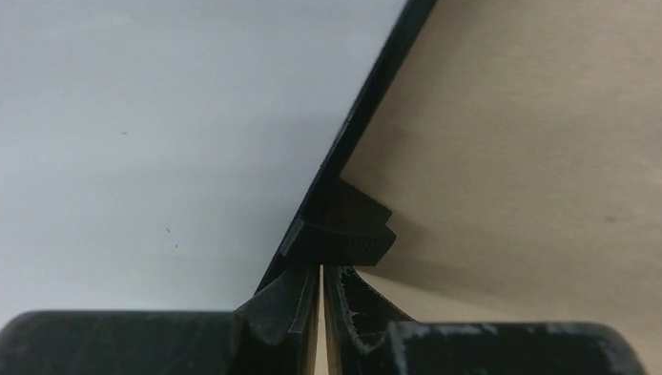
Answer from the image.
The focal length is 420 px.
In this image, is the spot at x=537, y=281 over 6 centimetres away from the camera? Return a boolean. True
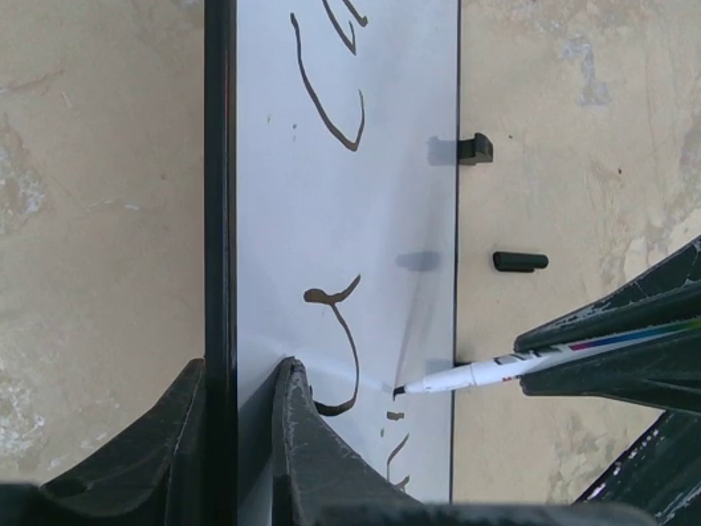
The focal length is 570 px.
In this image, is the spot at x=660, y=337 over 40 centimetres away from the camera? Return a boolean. False
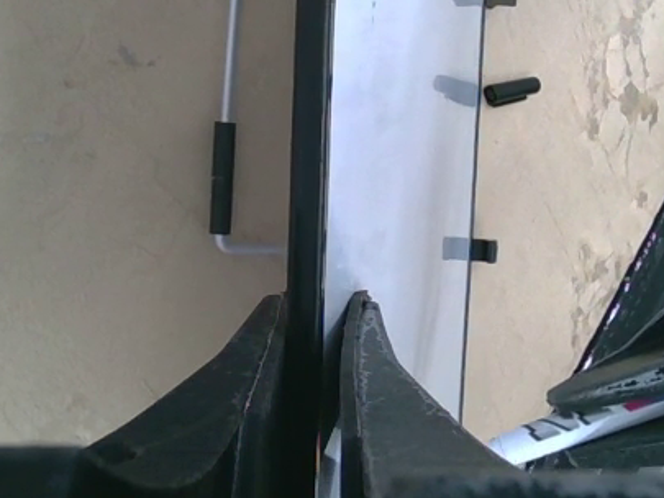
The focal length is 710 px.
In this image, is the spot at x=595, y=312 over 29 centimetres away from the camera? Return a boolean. True
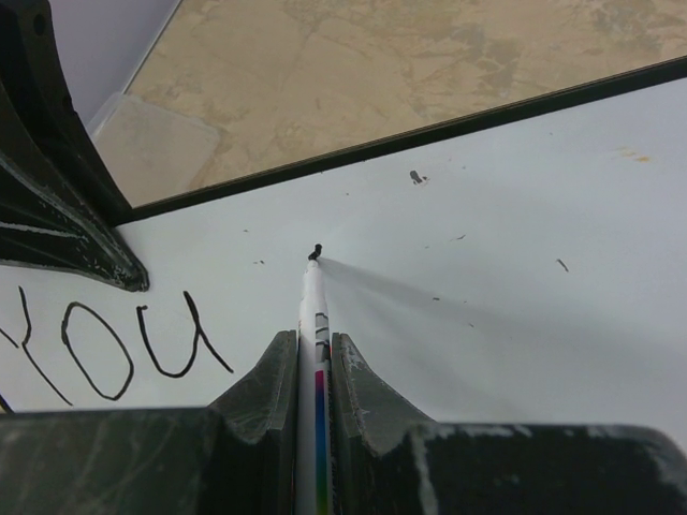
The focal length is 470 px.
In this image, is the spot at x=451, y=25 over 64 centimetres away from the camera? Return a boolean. False
